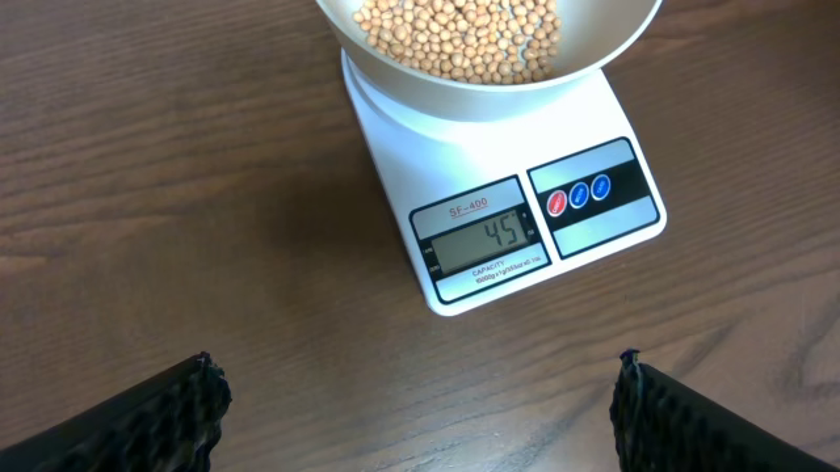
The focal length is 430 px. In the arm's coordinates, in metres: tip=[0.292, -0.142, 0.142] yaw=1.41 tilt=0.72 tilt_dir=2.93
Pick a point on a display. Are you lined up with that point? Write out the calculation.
Display: at (488, 237)
Where the gripper would land if lowered vertically: (406, 365)
Gap right in the image ≈ 0.043 m
Gap up in the image ≈ 0.070 m
Image right, in the arm's axes = (cos(yaw), sin(yaw)) = (cos(1.41), sin(1.41)) = (0.160, 0.987)
Image up, in the arm's axes = (-sin(yaw), cos(yaw)) = (-0.987, 0.160)
Move = gap right * image right + gap up * image up = 0.043 * (0.160, 0.987) + 0.070 * (-0.987, 0.160) = (-0.062, 0.054) m
Goal = tip + move = (0.292, -0.142) + (-0.062, 0.054) = (0.230, -0.088) m
Distance to move = sqrt((-0.062)^2 + 0.054^2) = 0.082 m
Lined up (within 0.02 m)? 0.082 >= 0.02, so no
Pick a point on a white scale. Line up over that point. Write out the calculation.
White scale: at (523, 194)
Where the gripper would land if lowered vertically: (406, 365)
Gap right in the image ≈ 0.064 m
Gap up in the image ≈ 0.095 m
Image right, in the arm's axes = (cos(yaw), sin(yaw)) = (cos(1.41), sin(1.41)) = (0.160, 0.987)
Image up, in the arm's axes = (-sin(yaw), cos(yaw)) = (-0.987, 0.160)
Move = gap right * image right + gap up * image up = 0.064 * (0.160, 0.987) + 0.095 * (-0.987, 0.160) = (-0.084, 0.078) m
Goal = tip + move = (0.292, -0.142) + (-0.084, 0.078) = (0.208, -0.064) m
Distance to move = sqrt((-0.084)^2 + 0.078^2) = 0.115 m
Lined up already (within 0.02 m)? 0.115 >= 0.02, so no
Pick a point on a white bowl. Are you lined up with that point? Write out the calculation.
White bowl: at (605, 24)
Where the gripper would land if lowered vertically: (406, 365)
Gap right in the image ≈ 0.094 m
Gap up in the image ≈ 0.168 m
Image right, in the arm's axes = (cos(yaw), sin(yaw)) = (cos(1.41), sin(1.41)) = (0.160, 0.987)
Image up, in the arm's axes = (-sin(yaw), cos(yaw)) = (-0.987, 0.160)
Move = gap right * image right + gap up * image up = 0.094 * (0.160, 0.987) + 0.168 * (-0.987, 0.160) = (-0.151, 0.120) m
Goal = tip + move = (0.292, -0.142) + (-0.151, 0.120) = (0.141, -0.022) m
Distance to move = sqrt((-0.151)^2 + 0.120^2) = 0.193 m
Lined up (within 0.02 m)? 0.193 >= 0.02, so no
